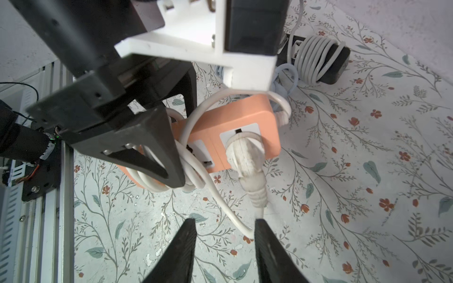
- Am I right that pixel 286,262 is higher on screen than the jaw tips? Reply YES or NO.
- NO
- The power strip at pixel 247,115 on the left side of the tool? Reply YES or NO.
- NO
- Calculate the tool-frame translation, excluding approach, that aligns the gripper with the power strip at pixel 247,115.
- right 1.7 centimeters, up 4.9 centimeters
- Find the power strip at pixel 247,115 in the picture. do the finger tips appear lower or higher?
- lower
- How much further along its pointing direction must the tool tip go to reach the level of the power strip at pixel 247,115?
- 5.3 centimeters
